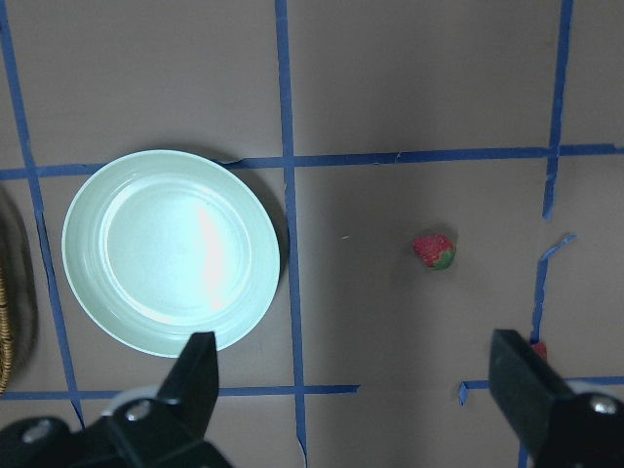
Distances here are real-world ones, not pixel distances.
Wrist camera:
distance from point column 404, row 194 to point column 299, row 272: 4.8 inches
direct distance point column 37, row 362–point column 394, row 454: 15.2 inches
depth to point column 23, row 44: 15.3 inches
est. distance point column 389, row 291 to point column 529, row 203: 6.0 inches
point column 404, row 194-point column 394, row 454 closer to camera: point column 404, row 194
viewer distance to point column 529, row 203: 16.4 inches
measured depth of point column 299, row 272: 17.2 inches
distance from camera to point column 37, row 362: 18.4 inches
